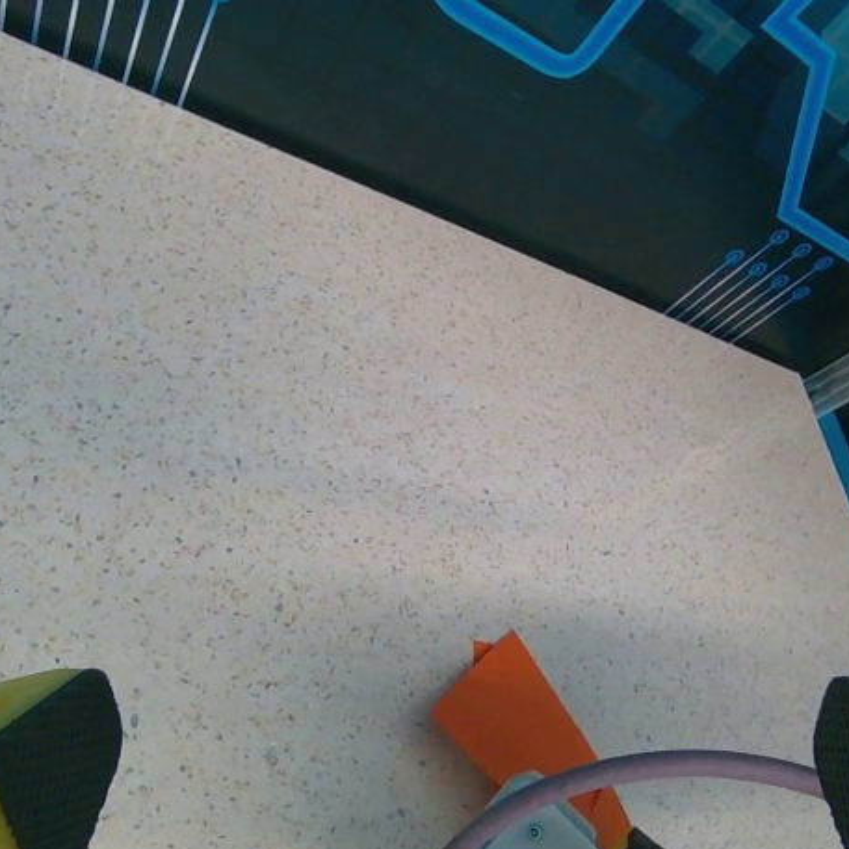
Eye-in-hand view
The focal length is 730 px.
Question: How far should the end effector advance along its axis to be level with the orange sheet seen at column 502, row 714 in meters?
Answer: 0.229

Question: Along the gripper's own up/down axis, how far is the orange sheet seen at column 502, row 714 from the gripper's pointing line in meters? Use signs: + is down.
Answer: 0.249

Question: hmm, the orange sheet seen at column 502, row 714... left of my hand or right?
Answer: right

